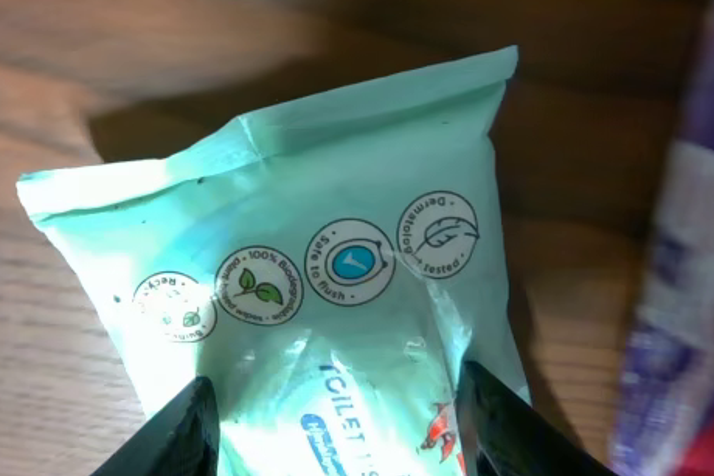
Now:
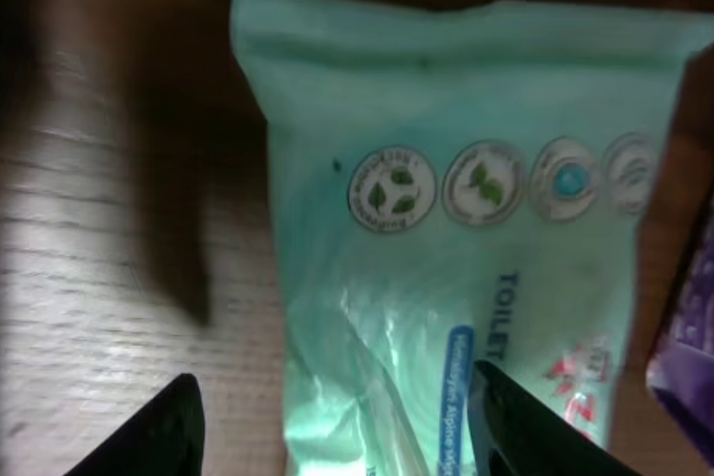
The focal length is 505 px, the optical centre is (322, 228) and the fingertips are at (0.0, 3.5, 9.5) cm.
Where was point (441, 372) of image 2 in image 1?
[314, 458]
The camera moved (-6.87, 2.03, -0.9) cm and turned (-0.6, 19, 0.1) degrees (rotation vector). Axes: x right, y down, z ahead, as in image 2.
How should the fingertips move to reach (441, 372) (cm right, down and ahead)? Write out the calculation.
In image 1: (314, 458)
Lens distortion: small
With the camera's turn undone = (314, 458) rotated by (0.6, -19, -0.1) degrees = (140, 466)
Shift in x = 140 − 441 = -301 px
Pixels from centre = 140 − 322 = -182 px
Depth = (focal length × move right − pixels from centre × move ahead) / shift = (505 × (-6.87) − (-182) × (-0.9)) / (-301) = (-3469.35 − 163.8) / (-301) = -3633.15 / (-301) = 12.1 cm
Right of the camera = (x − centre x) × depth / focal length = (441 − 322) × 12.1 / 505 = 2.9 cm
Down from the camera = (y − centre y) × depth / focal length = (372 − 228) × 12.1 / 505 = 3.5 cm
From the fingertips = (right, down, depth) − fingertips = (2.9, 3.5, 12.1) − (0.0, 3.5, 9.5) = (2.9, 0.0, 2.6) cm
Between the fingers? no
